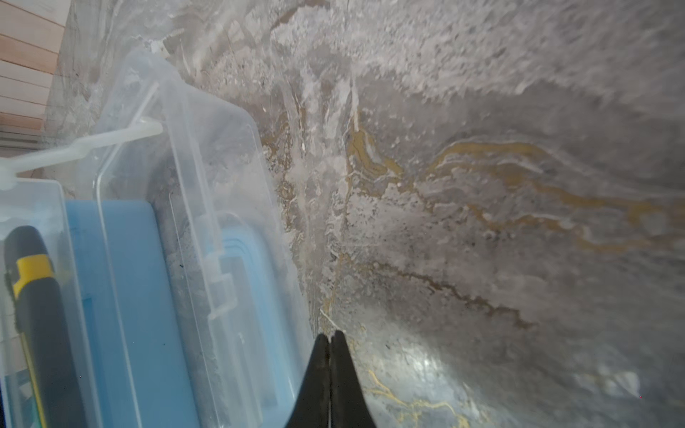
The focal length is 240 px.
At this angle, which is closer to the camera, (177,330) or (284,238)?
(284,238)

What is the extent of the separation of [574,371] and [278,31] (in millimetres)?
182

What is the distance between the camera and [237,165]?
15.8 cm

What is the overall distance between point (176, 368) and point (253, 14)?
257mm

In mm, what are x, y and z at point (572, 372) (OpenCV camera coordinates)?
(77, 47, 74)

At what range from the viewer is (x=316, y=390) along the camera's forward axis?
0.216 feet

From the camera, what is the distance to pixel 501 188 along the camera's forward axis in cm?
8.1

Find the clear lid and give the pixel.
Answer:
[237, 207]

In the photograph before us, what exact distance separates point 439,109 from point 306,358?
0.445 ft

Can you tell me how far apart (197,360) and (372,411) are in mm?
160

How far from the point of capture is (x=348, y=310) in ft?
0.39

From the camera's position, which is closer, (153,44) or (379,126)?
(379,126)

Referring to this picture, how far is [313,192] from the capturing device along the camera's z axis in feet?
0.41

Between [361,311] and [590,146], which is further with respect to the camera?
[361,311]

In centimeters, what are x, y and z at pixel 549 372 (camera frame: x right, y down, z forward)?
(7.3, 4.9, 7.7)

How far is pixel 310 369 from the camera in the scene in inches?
2.88

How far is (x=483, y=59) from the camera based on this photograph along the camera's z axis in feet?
0.27

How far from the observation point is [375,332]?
0.365ft
